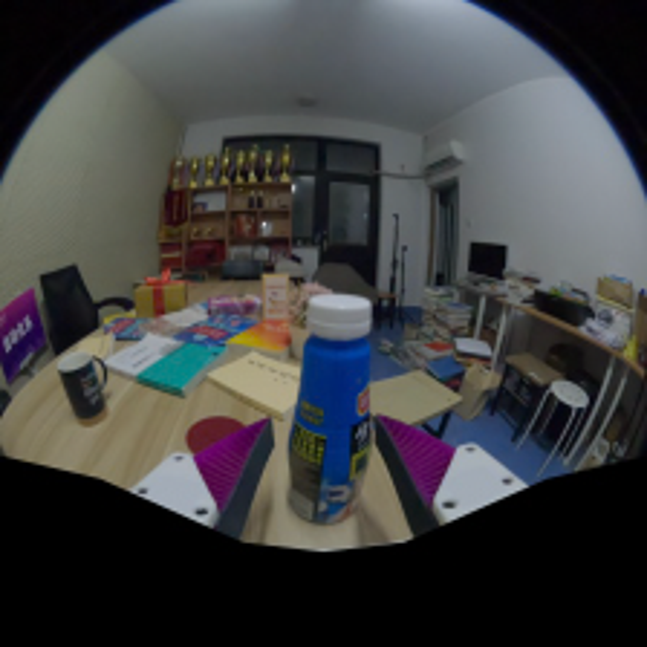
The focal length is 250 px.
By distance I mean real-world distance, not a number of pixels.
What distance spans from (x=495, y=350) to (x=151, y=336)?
6.637ft

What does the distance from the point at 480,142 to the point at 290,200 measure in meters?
2.577

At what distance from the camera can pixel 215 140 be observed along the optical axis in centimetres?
267.1

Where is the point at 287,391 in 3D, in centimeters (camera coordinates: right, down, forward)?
(-6.3, 11.5, 40.7)

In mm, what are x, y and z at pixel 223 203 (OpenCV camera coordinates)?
(-1367, -1599, 2945)

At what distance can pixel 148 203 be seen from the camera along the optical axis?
2.253 metres

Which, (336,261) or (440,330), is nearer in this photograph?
(440,330)

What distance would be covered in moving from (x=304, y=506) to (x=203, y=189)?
3.594 m

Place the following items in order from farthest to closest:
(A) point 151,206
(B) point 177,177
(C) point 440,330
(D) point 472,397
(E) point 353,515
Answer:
(B) point 177,177
(A) point 151,206
(C) point 440,330
(D) point 472,397
(E) point 353,515

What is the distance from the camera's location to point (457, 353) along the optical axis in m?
1.656

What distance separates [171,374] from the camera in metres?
0.410

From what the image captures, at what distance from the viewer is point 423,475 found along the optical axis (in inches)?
3.25

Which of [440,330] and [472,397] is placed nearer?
[472,397]

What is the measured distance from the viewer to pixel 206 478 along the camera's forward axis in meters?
0.079

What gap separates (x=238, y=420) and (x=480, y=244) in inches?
110.43

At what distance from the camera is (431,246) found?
11.943ft

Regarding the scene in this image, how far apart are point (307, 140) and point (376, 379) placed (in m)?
3.355

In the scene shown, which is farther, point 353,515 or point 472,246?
point 472,246

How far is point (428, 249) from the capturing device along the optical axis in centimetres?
371.2

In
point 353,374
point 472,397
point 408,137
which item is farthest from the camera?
point 408,137

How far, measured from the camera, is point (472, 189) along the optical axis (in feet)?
7.551

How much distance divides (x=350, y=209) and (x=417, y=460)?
374.4cm

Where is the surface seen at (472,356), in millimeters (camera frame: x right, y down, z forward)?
(1079, 254, 1614)
